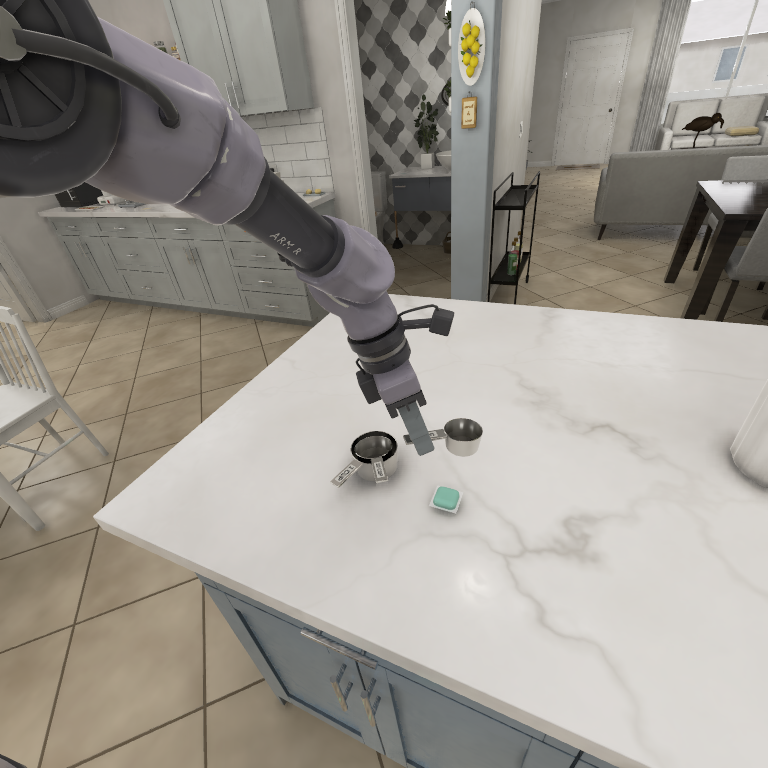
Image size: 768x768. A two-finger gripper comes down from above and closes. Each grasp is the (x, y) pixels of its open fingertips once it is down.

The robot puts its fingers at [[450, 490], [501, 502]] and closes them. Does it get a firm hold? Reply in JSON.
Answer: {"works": false, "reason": "slips"}

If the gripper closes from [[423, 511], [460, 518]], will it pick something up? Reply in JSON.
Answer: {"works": false, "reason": "slips"}

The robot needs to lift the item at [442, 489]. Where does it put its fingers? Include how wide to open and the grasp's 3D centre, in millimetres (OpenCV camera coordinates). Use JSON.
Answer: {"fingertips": [[426, 498], [465, 508]], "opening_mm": 65, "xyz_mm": [100, 192, 653]}

